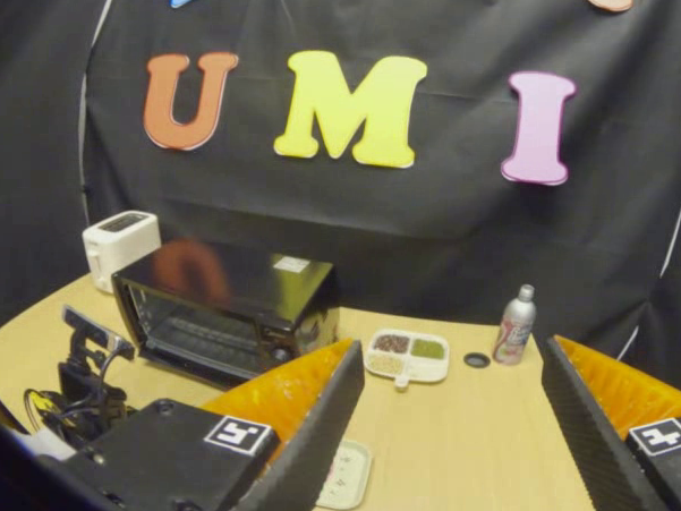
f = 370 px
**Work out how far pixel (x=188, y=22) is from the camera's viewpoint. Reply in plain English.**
I'd say 0.775 m.

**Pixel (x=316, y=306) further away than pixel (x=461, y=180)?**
no

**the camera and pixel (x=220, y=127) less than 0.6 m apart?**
no

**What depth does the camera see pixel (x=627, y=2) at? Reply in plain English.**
Looks like 0.471 m.

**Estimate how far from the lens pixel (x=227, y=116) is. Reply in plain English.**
The depth is 0.836 m.

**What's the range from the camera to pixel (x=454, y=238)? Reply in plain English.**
Approximately 0.799 m.

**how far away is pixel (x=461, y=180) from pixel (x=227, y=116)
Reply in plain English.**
Somewhere around 0.613 m.

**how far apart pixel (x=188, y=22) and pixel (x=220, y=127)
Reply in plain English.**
I get 0.401 m.

